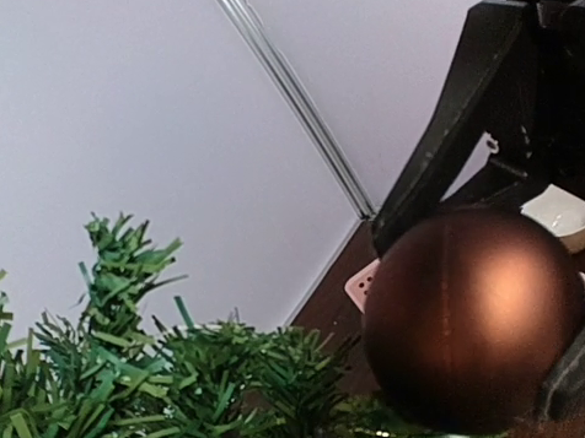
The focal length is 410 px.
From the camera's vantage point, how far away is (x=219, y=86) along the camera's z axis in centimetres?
71.1

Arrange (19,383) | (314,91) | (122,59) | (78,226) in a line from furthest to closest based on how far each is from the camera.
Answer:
(314,91) → (122,59) → (78,226) → (19,383)

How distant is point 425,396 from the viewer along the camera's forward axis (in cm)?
6.4

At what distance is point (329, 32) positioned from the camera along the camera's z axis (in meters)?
0.684

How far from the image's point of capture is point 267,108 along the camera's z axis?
30.72 inches

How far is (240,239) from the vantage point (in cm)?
71.8

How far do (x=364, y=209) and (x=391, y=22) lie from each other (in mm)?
430

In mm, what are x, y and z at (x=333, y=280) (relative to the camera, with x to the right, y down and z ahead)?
(77, 114, 760)

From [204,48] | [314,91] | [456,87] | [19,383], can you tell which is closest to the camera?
[19,383]

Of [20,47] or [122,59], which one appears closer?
[20,47]

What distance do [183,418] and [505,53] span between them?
128mm

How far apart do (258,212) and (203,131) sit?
6.97 inches

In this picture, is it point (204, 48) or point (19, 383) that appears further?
point (204, 48)

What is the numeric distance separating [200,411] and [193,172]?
23.44 inches

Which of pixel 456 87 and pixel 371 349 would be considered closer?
pixel 371 349

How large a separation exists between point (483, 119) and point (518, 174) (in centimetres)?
3.7

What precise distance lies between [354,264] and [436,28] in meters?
0.443

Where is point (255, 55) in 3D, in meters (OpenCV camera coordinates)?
(-0.071, -0.321, 0.768)

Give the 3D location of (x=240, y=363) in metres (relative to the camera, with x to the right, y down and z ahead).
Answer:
(-0.015, 0.042, 0.114)

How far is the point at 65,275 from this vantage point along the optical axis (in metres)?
0.519

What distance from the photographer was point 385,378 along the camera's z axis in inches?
2.76

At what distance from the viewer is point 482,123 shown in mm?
95

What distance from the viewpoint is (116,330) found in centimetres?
9.2
